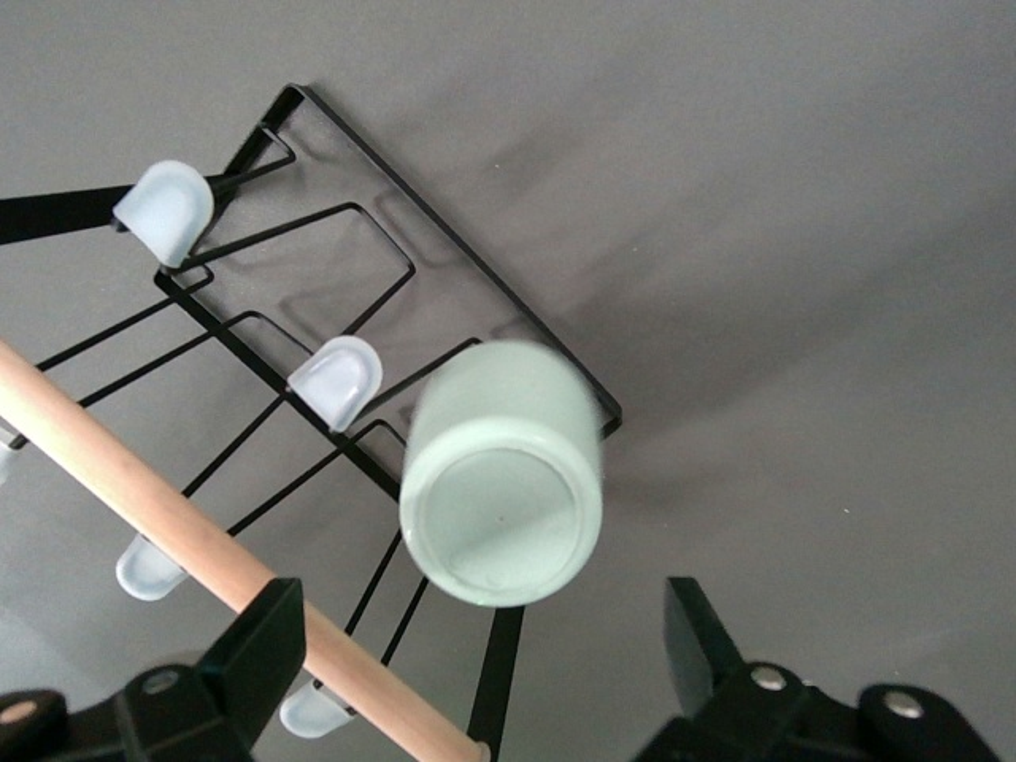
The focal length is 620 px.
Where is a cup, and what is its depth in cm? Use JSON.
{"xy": [502, 496], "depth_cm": 17.1}
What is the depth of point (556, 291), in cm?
30.6
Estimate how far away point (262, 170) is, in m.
0.30
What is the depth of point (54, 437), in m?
0.16
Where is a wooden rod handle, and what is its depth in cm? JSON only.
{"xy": [37, 408], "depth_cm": 15.9}
